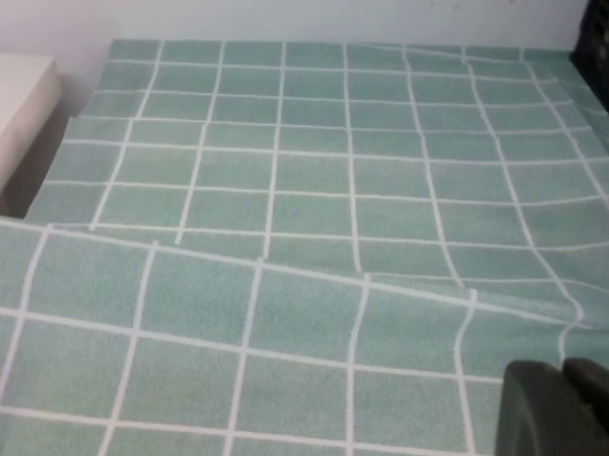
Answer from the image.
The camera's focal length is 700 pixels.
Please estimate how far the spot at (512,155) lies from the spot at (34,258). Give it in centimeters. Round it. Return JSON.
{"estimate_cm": 30}
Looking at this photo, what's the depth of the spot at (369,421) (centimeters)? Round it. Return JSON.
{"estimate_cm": 28}
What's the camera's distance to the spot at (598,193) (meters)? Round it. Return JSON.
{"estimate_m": 0.42}
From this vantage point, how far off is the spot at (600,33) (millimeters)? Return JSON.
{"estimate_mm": 541}
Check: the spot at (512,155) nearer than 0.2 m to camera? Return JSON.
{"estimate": false}
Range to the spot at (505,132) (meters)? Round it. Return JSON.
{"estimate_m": 0.48}
